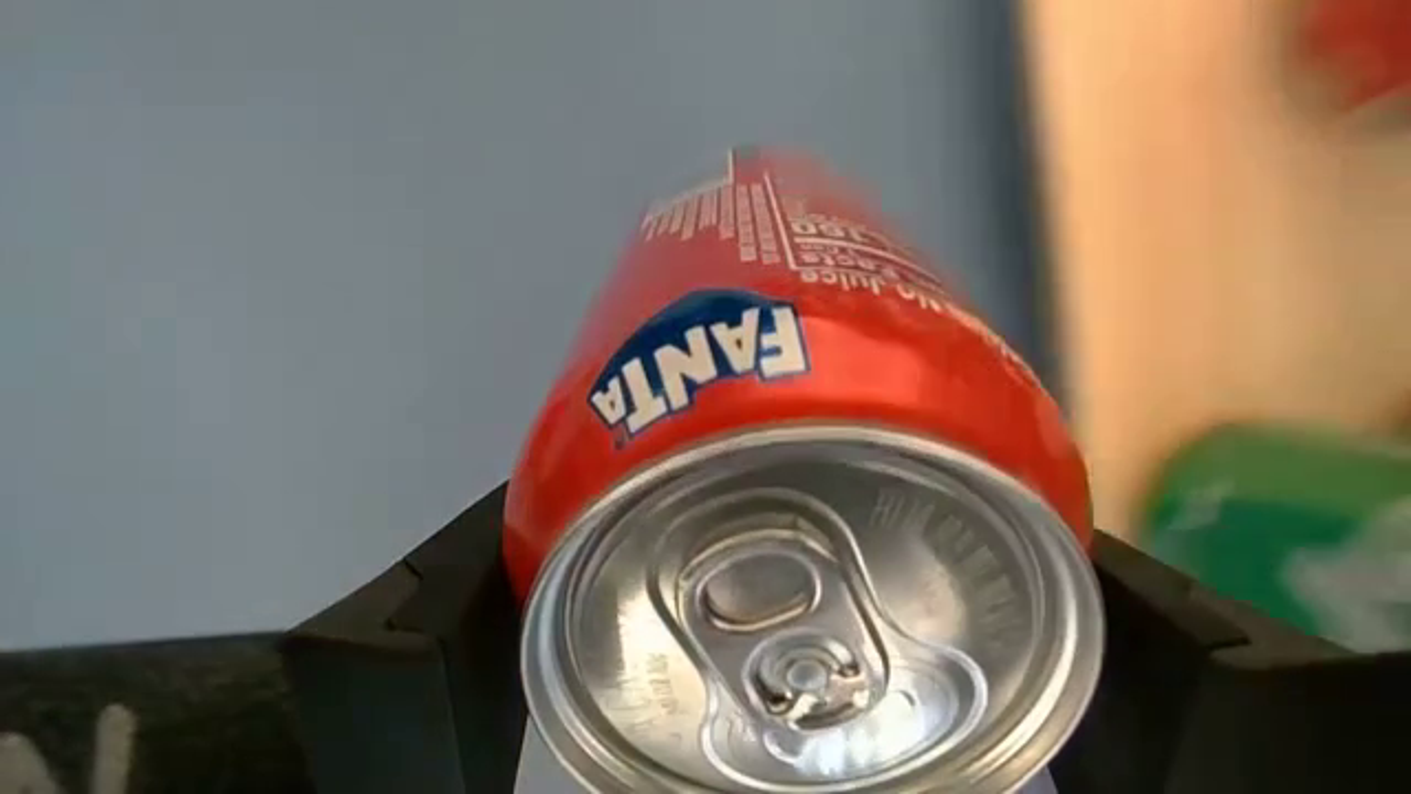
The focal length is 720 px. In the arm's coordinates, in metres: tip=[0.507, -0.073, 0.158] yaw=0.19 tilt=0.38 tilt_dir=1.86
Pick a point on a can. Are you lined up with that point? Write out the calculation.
Can: at (801, 528)
Spot straight below the gripper: (779, 521)
Offset right in the image ≈ 0.000 m
Offset up in the image ≈ 0.005 m
Image right, in the arm's axes = (cos(yaw), sin(yaw)) = (cos(0.19), sin(0.19)) = (0.982, 0.189)
Image up, in the arm's axes = (-sin(yaw), cos(yaw)) = (-0.189, 0.982)
Move = offset right × image right + offset up × image up = 0.000 × (0.982, 0.189) + 0.005 × (-0.189, 0.982) = (-0.001, 0.005) m
Goal = tip + move = (0.507, -0.073) + (-0.001, 0.005) = (0.506, -0.068) m
Length of the move = √((-0.001)² + 0.005²) = 0.005 m
Lined up (within 0.02 m)? 0.005 < 0.02, so yes
